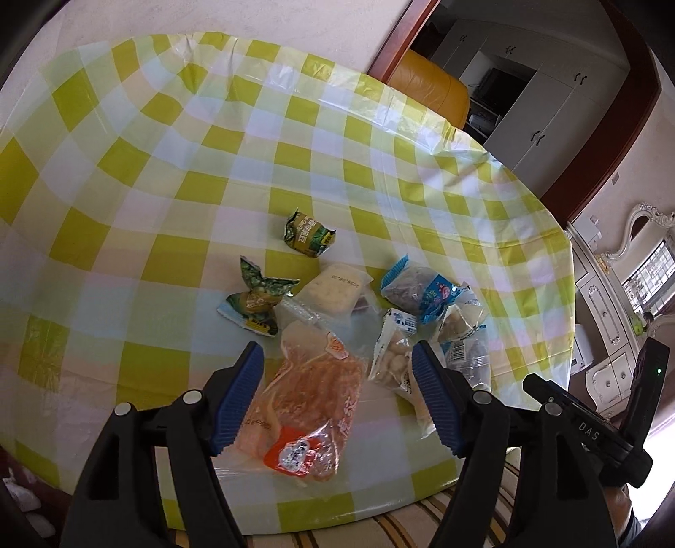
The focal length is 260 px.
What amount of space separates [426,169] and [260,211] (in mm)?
380

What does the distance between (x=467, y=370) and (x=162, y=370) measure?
0.261 m

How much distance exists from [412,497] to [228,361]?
0.628 feet

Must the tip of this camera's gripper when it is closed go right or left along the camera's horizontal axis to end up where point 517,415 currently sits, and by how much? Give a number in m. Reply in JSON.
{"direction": "right", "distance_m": 0.063}

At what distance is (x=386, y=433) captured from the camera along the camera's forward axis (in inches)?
7.39

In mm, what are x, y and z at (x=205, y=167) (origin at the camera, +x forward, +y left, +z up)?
(280, 171, 145)

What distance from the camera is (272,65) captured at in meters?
0.334

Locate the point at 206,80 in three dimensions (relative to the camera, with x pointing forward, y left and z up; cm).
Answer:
(29.7, 22.2, 33.7)

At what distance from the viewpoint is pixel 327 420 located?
132 mm

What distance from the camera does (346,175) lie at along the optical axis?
0.396m

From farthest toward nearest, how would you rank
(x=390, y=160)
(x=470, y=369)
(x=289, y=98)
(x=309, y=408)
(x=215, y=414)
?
(x=390, y=160) → (x=289, y=98) → (x=470, y=369) → (x=309, y=408) → (x=215, y=414)

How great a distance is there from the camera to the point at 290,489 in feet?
0.440

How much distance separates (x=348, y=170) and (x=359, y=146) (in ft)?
0.244

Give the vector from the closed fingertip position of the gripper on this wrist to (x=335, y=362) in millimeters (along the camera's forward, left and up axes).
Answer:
(23, 2, -15)

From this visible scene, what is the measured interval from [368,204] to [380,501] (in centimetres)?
37.3

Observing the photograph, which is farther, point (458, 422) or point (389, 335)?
point (389, 335)

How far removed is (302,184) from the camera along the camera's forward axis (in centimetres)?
34.3

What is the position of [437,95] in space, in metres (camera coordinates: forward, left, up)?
(1.076, -0.538, 1.004)

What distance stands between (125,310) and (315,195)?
272 mm

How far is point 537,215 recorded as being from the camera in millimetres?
447

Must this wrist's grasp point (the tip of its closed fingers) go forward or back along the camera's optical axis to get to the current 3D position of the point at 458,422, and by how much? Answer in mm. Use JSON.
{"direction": "back", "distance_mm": 66}

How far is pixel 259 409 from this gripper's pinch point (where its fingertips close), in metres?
0.059

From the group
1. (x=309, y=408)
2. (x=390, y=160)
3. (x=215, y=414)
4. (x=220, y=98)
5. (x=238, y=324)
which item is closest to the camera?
(x=215, y=414)

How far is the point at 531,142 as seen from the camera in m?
1.447

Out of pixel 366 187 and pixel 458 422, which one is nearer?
pixel 458 422

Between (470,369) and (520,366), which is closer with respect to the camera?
(470,369)

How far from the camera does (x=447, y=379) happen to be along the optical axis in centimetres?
8.4
